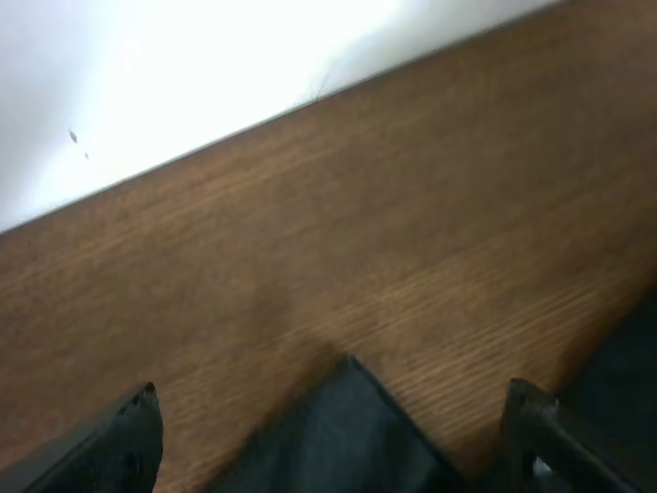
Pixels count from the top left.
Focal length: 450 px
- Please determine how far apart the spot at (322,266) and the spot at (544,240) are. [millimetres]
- Looks like 89 millimetres.
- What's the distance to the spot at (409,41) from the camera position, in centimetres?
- 19.4 centimetres from the camera.
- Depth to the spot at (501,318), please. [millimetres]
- Estimated at 167 millimetres.
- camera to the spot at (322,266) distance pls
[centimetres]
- Approximately 17.7 centimetres.
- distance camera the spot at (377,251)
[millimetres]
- Close to 177 millimetres.
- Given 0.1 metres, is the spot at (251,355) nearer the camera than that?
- nope
